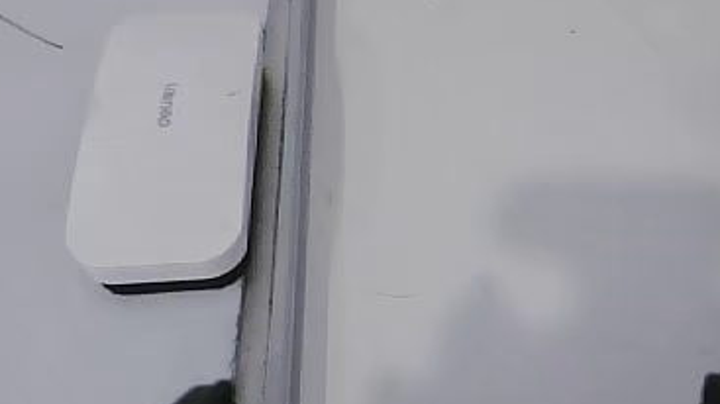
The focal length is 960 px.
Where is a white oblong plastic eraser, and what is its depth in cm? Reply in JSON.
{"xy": [163, 169], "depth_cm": 35.1}
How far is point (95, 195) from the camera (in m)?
0.35
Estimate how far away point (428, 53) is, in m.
0.44
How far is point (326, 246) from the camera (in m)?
0.38
